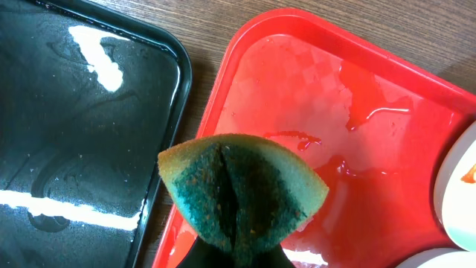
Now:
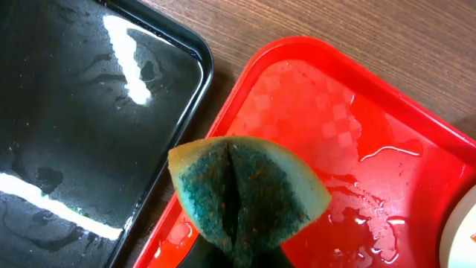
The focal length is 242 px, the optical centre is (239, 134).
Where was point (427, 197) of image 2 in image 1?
[419, 150]
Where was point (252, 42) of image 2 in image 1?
[226, 22]
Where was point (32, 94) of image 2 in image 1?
out of view
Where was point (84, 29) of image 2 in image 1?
[30, 40]
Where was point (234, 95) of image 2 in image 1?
[217, 87]
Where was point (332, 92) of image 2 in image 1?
[318, 64]
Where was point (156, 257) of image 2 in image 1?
[172, 254]
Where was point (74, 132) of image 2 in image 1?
[53, 156]
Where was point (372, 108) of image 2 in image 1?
[360, 73]
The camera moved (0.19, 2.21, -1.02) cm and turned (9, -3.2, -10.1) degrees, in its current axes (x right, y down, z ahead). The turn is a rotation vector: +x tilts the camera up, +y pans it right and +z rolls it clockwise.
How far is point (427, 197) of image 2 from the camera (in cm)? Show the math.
Same point in image 1: (419, 150)
Lens distortion: small
Corrected for the turn = (419, 150) rotated by (-9, 3.2, 10.1) degrees = (438, 226)
Parallax in y = 226 - 197 = 29 px
Pixels from centre = 226 - 134 = 92 px
Depth = (focal length * move down - pixels from centre * move ahead) / parallax = (242 * 2.21 - 92 * (-1.02)) / 29 = (534.82 - (-93.84)) / 29 = 628.66 / 29 = 21.7 cm
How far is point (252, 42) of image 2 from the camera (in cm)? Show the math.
Same point in image 1: (226, 22)
Lens distortion: small
Corrected for the turn = (226, 22) rotated by (-9, 3.2, 10.1) degrees = (255, 66)
Parallax in y = 66 - 42 = 24 px
Pixels from centre = 66 - 134 = -68 px
Depth = (focal length * move down - pixels from centre * move ahead) / parallax = (242 * 2.21 - (-68) * (-1.02)) / 24 = (534.82 - 69.36) / 24 = 465.46 / 24 = 19.4 cm
